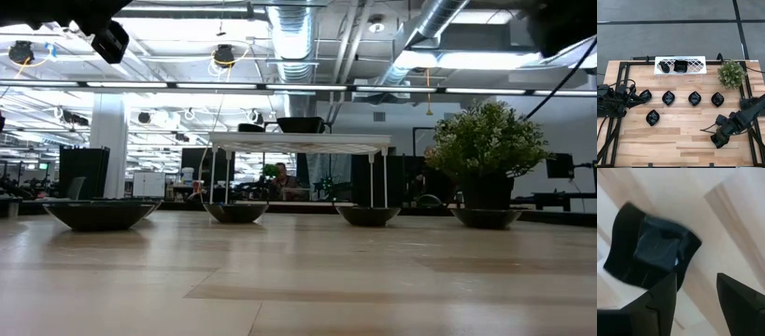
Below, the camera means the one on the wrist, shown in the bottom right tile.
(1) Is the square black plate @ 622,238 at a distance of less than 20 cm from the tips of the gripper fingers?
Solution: Yes
